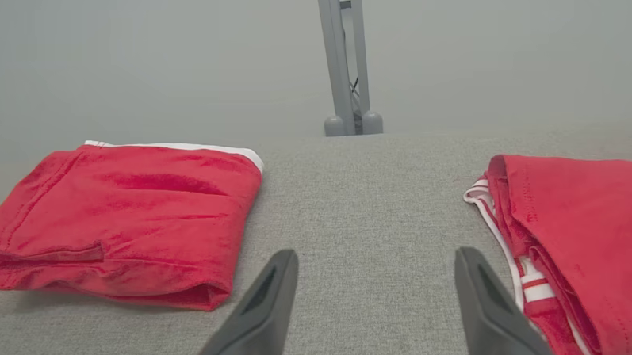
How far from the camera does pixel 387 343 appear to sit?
0.671ft

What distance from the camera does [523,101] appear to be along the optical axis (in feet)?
2.289

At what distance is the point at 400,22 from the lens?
650mm

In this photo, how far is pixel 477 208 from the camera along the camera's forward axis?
28.0cm

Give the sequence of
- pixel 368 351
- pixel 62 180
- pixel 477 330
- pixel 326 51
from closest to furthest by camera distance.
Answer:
pixel 477 330, pixel 368 351, pixel 62 180, pixel 326 51

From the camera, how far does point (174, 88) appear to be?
75.5cm

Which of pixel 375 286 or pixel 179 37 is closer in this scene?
pixel 375 286

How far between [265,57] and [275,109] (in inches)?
3.85

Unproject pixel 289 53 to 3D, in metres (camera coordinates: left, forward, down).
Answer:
(0.043, 0.691, -0.211)

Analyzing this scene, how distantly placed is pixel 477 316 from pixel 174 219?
22.3cm

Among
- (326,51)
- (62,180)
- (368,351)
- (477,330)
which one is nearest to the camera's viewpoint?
(477,330)

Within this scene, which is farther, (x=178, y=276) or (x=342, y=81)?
(x=342, y=81)

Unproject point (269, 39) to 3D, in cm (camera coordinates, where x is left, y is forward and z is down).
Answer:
(7.6, 68.3, -23.1)

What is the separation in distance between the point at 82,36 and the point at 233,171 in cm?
56.7

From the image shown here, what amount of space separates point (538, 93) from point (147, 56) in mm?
704

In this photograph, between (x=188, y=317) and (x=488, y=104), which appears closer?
(x=188, y=317)

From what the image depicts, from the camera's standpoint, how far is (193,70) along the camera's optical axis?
0.731 m

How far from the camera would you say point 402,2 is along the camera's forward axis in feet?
2.073

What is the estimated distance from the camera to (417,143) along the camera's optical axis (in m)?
0.373

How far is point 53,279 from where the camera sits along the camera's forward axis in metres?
0.247

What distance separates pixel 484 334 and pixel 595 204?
0.211 meters

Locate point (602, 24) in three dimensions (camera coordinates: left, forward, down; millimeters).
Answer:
(-476, 600, -259)

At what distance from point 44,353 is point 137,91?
0.610m
